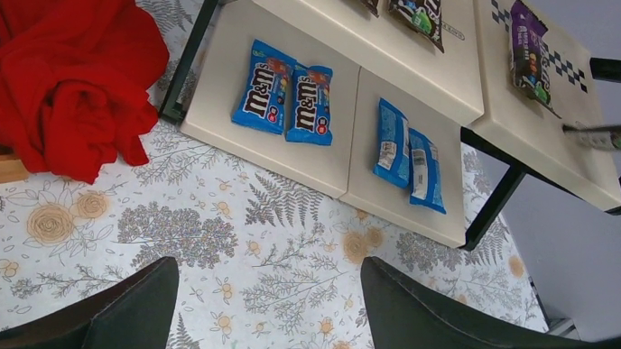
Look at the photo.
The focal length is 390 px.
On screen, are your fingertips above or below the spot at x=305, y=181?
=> below
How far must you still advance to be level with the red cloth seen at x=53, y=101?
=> about 7.1 inches
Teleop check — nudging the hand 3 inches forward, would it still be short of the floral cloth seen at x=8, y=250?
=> yes
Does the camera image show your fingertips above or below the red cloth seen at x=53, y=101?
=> below
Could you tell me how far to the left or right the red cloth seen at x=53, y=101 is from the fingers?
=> left by 6.9 inches
